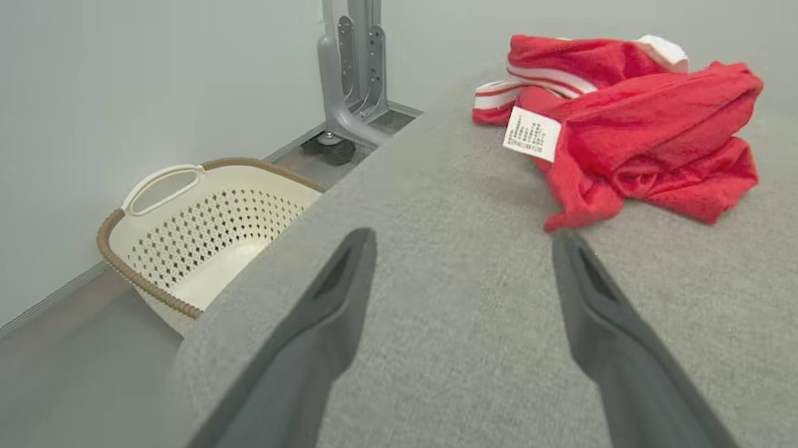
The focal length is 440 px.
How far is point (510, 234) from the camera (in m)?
0.263
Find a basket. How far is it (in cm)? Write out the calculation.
Location: (206, 224)
Edges: (134, 286), (258, 160)
Size in the image = √((258 − 134)² + (286 − 160)²) = 177 px
Actual size ≈ 24.9 cm
Depth = focal length × actual size / size in the image = 440 × 24.9 / 177 = 61.9 cm
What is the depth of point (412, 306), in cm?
22.8
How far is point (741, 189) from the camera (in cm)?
28.0
